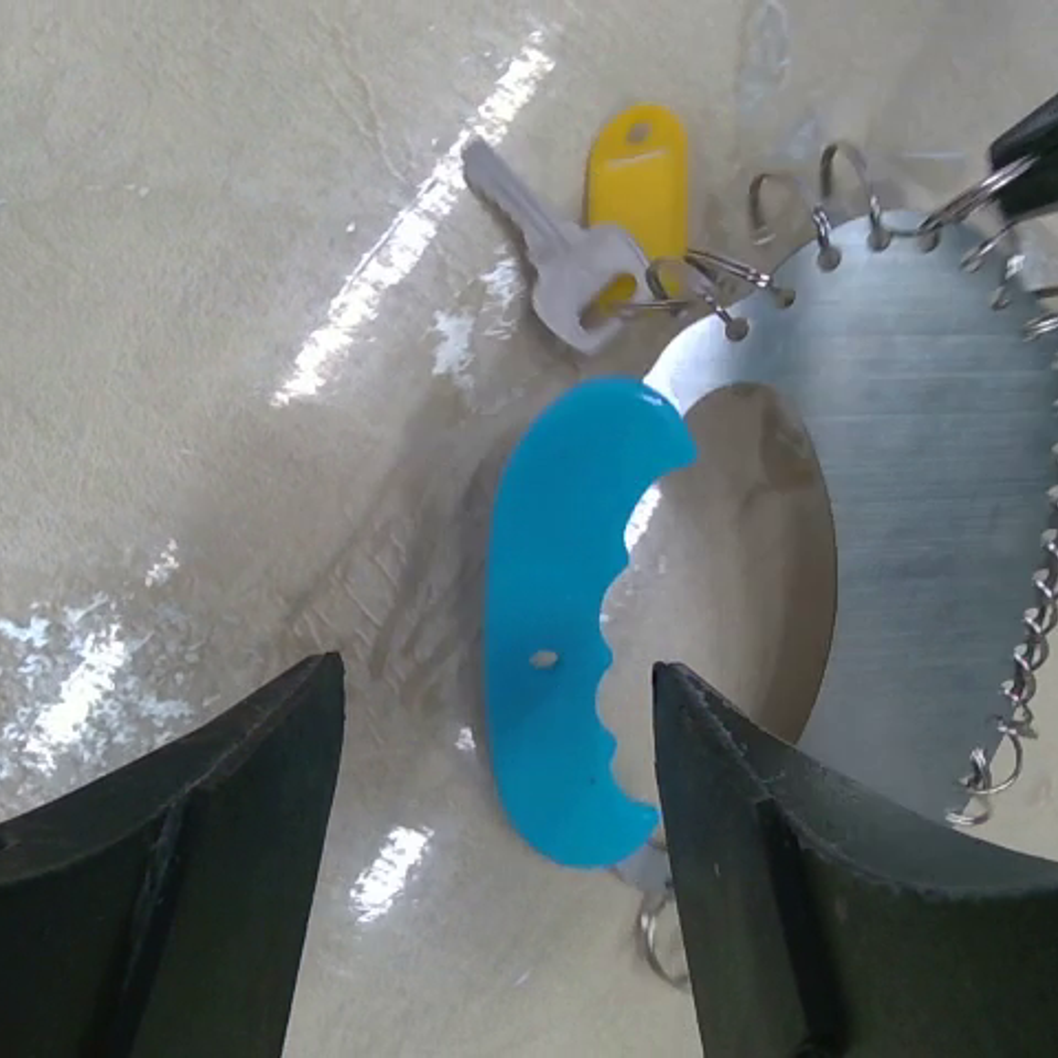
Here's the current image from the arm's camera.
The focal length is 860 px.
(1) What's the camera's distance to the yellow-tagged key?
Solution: 19 centimeters
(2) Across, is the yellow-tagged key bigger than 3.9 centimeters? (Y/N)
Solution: N
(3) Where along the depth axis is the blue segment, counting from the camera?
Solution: 16 centimeters
